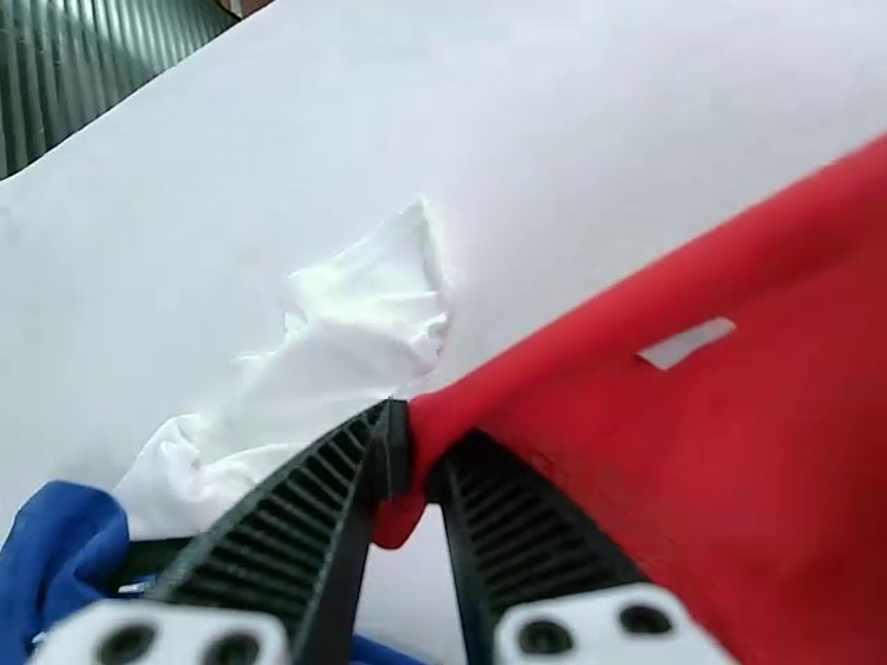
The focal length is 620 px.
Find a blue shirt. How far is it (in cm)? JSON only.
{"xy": [56, 556], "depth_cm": 31.5}
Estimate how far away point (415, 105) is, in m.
0.366
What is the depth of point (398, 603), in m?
0.321
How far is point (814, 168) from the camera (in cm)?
28.1
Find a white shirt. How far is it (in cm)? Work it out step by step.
Position in the image: (362, 334)
Edges: (114, 494), (440, 269)
Size in pixels = sqrt((440 - 114)^2 + (494 - 269)^2) = 396 px
Actual size ≈ 20.3 cm
Distance = focal length * actual size / size in pixels = 620 * 20.3 / 396 = 31.8 cm
